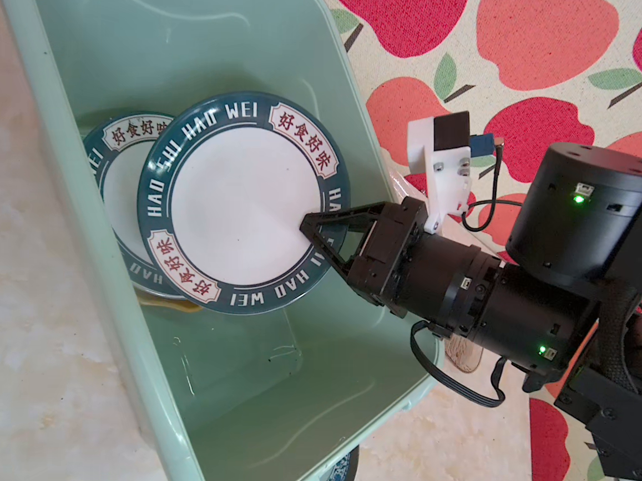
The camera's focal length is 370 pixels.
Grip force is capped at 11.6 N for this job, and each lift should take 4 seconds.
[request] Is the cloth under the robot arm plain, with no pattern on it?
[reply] No, it has a printed apple pattern.
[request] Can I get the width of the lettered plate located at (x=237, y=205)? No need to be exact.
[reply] 5 inches.
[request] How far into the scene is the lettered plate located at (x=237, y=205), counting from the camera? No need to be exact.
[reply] 12 inches.
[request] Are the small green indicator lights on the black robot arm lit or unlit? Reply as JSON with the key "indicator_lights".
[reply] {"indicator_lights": "lit"}
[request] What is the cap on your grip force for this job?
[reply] 11.6 N
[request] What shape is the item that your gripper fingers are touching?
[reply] Round and flat
